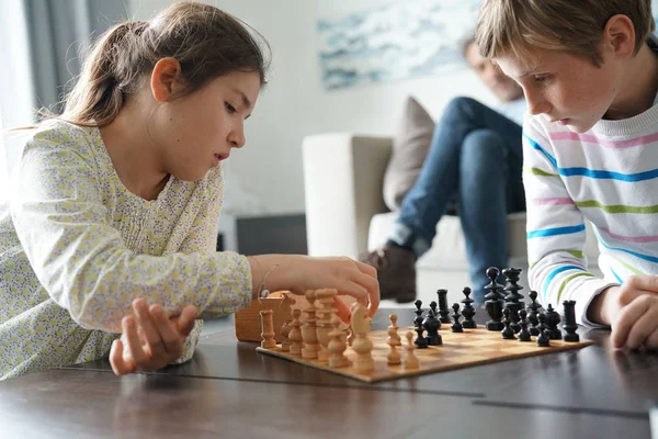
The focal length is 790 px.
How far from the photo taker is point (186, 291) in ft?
3.31

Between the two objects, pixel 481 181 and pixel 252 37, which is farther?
pixel 481 181

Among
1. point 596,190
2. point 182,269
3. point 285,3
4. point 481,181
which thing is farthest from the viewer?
point 285,3

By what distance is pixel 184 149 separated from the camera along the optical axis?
1.30 meters

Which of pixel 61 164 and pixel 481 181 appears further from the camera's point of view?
pixel 481 181

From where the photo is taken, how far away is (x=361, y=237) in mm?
3711

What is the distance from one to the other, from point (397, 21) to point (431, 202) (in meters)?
2.27

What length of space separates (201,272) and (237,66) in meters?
0.43

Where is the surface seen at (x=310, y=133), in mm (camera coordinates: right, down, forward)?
(-126, -602, 5520)

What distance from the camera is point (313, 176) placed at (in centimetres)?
387

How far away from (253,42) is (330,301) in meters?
0.57

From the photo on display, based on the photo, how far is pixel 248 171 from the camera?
19.0ft

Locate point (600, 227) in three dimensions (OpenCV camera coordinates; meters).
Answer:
(0.53, 0.02, 1.54)

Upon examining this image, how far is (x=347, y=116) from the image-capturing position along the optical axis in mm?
5297

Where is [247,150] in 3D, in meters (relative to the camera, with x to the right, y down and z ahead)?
(-0.60, -0.50, 5.78)

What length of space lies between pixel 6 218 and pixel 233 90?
46cm

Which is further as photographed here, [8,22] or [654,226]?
[8,22]

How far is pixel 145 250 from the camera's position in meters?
1.33

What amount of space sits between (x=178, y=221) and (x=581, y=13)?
0.75 meters

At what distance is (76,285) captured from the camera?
99cm

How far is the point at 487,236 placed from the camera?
117 inches

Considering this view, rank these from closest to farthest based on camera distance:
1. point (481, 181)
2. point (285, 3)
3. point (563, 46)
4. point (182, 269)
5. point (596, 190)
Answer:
point (182, 269) < point (563, 46) < point (596, 190) < point (481, 181) < point (285, 3)

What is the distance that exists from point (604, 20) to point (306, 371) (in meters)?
0.75
